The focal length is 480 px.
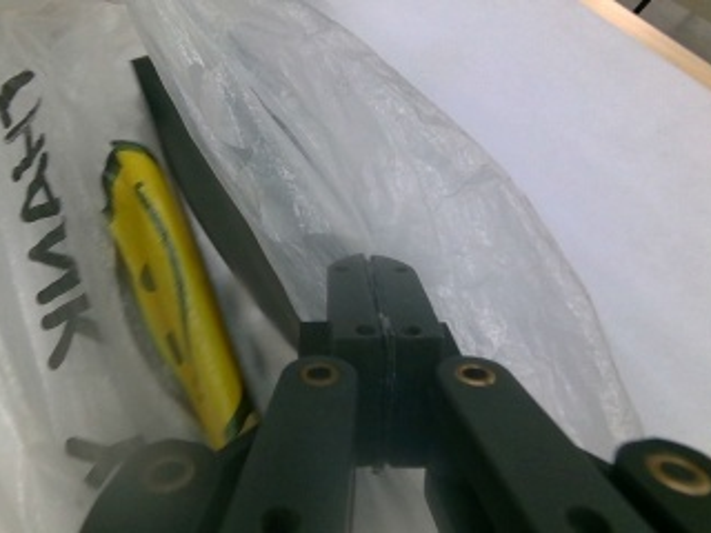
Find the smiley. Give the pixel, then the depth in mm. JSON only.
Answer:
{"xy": [158, 300], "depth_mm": 147}

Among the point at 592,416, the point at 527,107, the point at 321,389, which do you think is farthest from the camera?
the point at 527,107

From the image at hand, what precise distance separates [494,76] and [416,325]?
256 mm

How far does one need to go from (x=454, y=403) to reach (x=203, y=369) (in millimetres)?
79

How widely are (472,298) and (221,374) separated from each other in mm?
114

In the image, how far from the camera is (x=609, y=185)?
0.258 metres

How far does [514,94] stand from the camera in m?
0.290

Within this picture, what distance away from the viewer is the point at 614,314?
0.217m

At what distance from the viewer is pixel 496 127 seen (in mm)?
273

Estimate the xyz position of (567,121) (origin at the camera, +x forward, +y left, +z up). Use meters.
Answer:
(0.283, -0.121, 0.083)

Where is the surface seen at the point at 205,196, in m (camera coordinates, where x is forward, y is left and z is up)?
(0.173, 0.055, 0.026)

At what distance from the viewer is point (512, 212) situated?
0.768ft

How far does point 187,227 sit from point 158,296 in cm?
2.7

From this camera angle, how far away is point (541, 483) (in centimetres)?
5.2

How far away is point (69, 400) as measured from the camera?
16.3 cm

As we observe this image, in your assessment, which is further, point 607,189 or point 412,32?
point 412,32

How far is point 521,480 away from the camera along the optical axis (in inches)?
2.05

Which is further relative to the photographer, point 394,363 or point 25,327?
point 25,327
